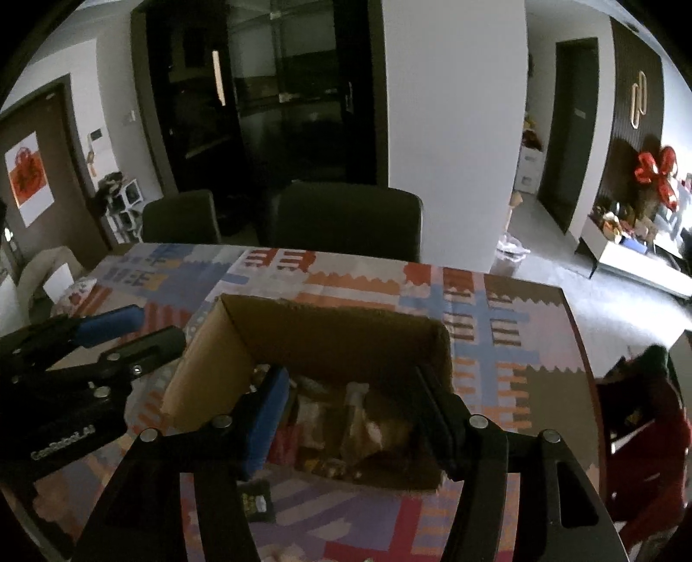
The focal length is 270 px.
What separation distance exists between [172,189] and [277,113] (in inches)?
39.25

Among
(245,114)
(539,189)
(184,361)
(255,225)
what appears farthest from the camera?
(539,189)

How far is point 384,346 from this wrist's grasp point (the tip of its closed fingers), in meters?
0.135

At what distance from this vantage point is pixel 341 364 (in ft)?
0.993

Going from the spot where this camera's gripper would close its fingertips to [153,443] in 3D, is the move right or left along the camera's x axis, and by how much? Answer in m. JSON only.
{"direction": "left", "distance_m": 0.059}

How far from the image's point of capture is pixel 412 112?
898 mm

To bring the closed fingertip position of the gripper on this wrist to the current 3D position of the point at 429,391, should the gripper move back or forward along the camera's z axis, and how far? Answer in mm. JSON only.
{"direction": "back", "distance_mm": 34}

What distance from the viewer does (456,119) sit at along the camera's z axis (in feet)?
2.857

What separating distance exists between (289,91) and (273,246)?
944 millimetres

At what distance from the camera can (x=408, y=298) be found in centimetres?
45.7

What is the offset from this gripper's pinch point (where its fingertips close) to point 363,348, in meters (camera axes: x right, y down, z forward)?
(0.013, 0.015, 0.139)

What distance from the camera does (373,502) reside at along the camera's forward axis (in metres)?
0.233

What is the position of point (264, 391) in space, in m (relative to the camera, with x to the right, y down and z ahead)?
(-0.031, 0.034, 0.089)

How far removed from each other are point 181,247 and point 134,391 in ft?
1.510

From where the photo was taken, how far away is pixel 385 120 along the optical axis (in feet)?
3.116

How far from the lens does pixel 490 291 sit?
45.8 centimetres

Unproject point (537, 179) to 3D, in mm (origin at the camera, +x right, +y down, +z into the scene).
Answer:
(2301, -1457, 2434)

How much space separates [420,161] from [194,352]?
1.157 meters

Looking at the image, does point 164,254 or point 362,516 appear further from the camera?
point 164,254

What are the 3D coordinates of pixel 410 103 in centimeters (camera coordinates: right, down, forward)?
(25.0, -80.6, 87.0)

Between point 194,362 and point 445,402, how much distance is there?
0.758 feet

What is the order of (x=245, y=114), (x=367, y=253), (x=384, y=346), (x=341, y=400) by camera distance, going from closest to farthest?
(x=384, y=346), (x=341, y=400), (x=367, y=253), (x=245, y=114)

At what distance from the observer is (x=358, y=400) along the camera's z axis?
31.0cm

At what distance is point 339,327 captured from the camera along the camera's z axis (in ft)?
0.831

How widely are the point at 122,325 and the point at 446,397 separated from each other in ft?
0.637

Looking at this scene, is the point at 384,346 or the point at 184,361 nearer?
the point at 184,361

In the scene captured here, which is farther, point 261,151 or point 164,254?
point 261,151
